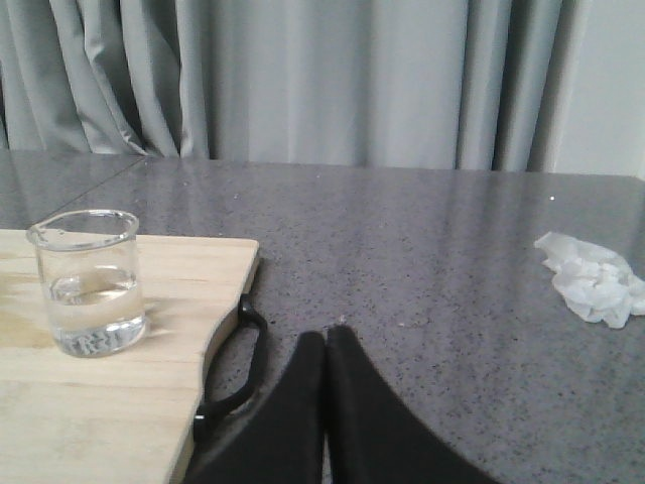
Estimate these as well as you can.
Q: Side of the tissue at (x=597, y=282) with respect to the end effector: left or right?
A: right
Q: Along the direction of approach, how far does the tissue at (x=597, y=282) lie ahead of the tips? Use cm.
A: about 20.2 cm
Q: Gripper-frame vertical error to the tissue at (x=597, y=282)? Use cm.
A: 8.0 cm down
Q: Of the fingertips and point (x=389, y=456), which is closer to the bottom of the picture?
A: point (x=389, y=456)
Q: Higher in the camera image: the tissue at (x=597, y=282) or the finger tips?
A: the tissue at (x=597, y=282)
